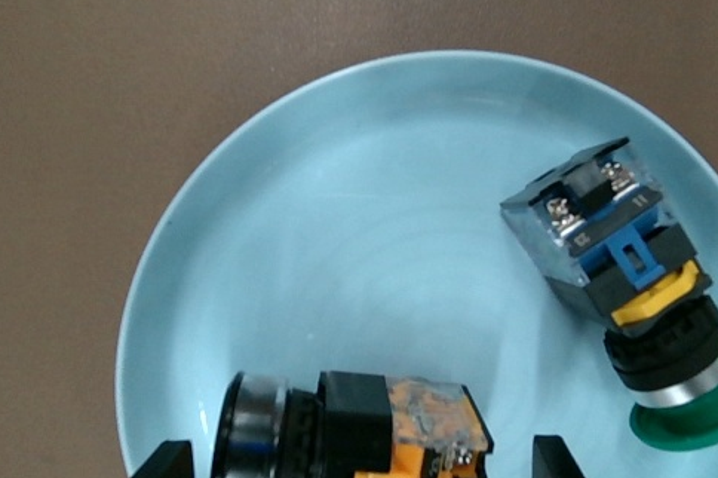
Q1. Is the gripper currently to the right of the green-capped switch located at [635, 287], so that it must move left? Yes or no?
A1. No.

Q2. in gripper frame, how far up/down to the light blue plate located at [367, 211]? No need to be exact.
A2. Up: 3 inches.

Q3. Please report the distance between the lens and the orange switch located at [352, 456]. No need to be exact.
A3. Roughly 5 inches.

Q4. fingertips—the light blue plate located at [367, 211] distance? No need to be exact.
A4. Roughly 3 inches.

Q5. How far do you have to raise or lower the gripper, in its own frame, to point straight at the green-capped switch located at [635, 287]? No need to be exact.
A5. Up: 2 inches.

